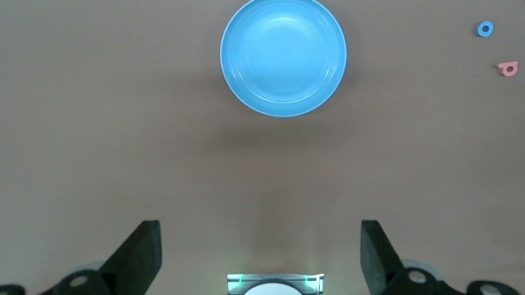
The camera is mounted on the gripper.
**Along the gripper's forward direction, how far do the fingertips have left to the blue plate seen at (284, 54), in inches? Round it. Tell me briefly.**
The approach-axis offset between the TCP and the blue plate seen at (284, 54) is 15 in.

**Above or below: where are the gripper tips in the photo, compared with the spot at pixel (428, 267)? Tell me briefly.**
In the photo, the gripper tips are above the spot at pixel (428, 267).

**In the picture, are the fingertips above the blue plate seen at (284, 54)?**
No.

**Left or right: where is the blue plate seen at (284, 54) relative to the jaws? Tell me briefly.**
Relative to my fingers, the blue plate seen at (284, 54) is on my right.

